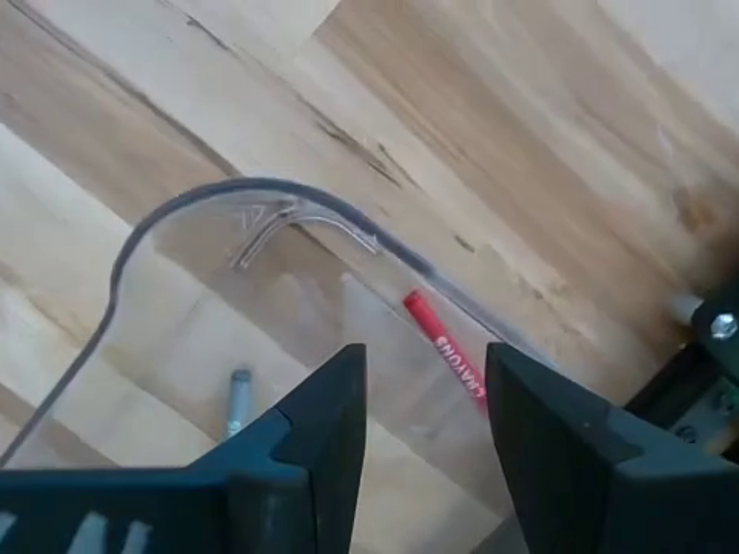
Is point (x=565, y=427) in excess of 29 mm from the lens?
Yes.

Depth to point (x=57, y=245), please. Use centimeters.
Approximately 19.9 cm.

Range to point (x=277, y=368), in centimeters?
Approximately 21.3 cm.

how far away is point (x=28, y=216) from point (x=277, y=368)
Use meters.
Approximately 0.113 m.

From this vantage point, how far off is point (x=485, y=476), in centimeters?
Approximately 22.9 cm.

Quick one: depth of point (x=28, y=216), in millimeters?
Approximately 196 mm.

